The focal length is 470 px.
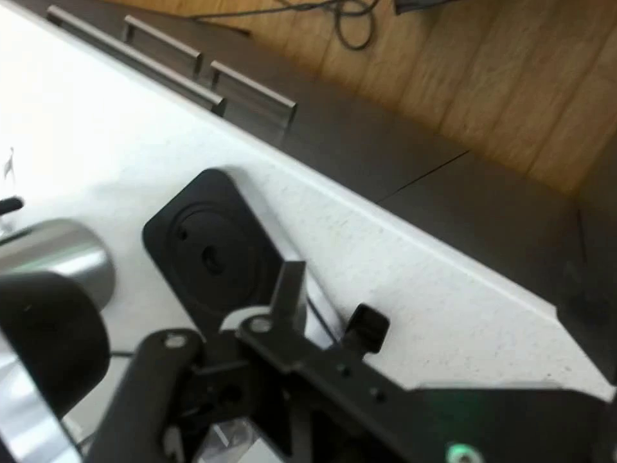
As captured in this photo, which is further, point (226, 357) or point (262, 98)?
point (262, 98)

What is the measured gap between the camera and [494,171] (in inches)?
44.69

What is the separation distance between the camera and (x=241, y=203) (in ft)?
1.715

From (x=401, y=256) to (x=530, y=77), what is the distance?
38.10 inches

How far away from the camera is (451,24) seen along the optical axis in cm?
125.9

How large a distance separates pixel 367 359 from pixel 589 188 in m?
0.847

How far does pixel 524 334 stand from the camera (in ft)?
1.477

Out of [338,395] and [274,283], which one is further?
[274,283]

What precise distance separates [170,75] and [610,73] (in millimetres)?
1059

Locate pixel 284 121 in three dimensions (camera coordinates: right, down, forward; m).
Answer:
(-0.037, -0.175, 0.755)

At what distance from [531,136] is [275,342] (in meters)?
1.307

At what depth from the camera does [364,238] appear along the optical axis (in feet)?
1.652

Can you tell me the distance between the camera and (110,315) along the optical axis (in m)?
0.741

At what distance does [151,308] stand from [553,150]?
107.1 centimetres

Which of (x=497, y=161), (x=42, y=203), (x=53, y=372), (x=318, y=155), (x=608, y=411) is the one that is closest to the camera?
(x=608, y=411)

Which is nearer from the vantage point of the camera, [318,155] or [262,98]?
[318,155]

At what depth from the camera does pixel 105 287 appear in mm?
686

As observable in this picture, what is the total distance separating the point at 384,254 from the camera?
0.497 metres

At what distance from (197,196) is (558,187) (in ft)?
3.450

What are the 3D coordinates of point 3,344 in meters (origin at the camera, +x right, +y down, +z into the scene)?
(-0.175, 0.065, 0.286)

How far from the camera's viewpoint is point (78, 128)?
2.169 ft

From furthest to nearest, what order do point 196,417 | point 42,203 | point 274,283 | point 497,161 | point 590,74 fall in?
point 497,161 → point 590,74 → point 42,203 → point 274,283 → point 196,417

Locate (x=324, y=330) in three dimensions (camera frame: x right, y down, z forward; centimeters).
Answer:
(1.8, 10.7, 51.1)
